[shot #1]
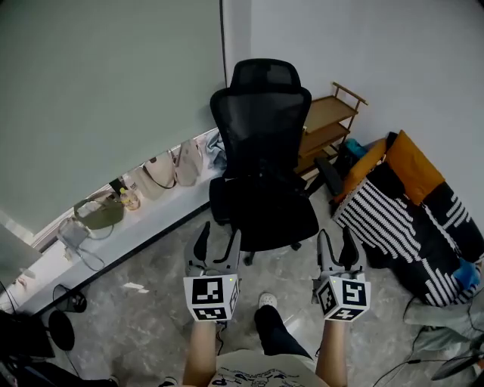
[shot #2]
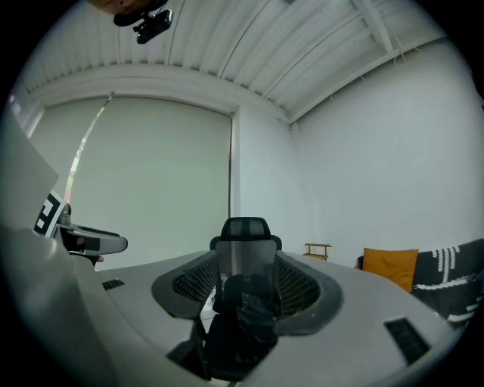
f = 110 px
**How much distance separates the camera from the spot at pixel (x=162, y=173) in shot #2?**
I'd estimate 960 mm.

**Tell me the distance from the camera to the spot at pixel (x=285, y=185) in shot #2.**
Around 1444 mm.

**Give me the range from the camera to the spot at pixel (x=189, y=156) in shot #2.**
It's 1121 mm away.

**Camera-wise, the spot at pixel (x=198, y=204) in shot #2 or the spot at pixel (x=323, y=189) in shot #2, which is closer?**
The spot at pixel (x=198, y=204) in shot #2 is nearer the lens.

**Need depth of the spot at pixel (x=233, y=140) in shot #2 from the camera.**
Close to 1366 mm.

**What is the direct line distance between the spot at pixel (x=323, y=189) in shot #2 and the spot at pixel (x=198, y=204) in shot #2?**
About 1600 mm apart.

